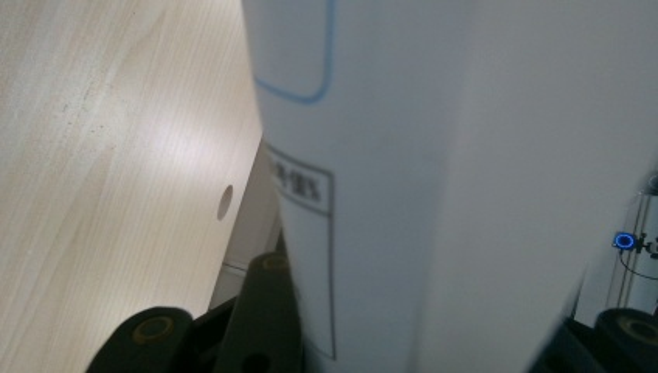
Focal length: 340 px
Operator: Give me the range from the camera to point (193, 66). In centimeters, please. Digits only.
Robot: 28.0
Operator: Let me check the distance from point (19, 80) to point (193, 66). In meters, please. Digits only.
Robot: 0.158
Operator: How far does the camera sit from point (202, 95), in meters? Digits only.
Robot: 0.315
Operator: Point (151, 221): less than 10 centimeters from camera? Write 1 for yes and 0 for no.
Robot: 0
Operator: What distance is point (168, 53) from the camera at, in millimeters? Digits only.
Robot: 236
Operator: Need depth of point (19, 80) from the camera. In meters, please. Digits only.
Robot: 0.134
